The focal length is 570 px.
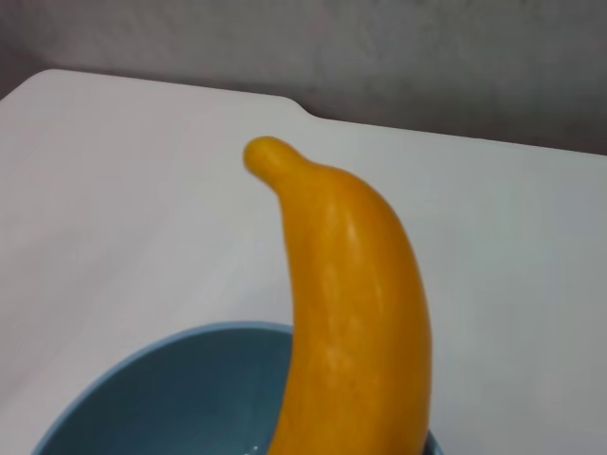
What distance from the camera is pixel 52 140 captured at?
650 mm

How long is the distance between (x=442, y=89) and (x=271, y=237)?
0.20m

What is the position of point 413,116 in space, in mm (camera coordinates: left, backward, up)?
(-97, -543, 106)

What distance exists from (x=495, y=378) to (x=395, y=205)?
164 millimetres

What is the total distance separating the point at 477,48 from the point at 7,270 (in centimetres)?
43.6

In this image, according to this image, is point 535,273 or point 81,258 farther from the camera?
point 81,258

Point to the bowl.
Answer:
[171, 399]

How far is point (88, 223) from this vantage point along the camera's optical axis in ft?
1.73

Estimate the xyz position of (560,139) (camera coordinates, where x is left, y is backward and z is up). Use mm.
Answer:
(-209, -484, 74)

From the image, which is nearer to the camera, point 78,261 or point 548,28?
point 548,28

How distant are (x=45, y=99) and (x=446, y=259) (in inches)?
22.56

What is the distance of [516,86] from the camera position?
463 mm

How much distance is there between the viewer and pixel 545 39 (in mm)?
418

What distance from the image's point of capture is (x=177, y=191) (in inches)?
20.90

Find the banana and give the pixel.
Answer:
(356, 312)

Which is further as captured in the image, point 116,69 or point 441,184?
point 116,69

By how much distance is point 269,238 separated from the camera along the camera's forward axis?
45.7 centimetres

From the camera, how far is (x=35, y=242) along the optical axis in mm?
525

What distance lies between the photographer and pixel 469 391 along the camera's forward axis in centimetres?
32.8
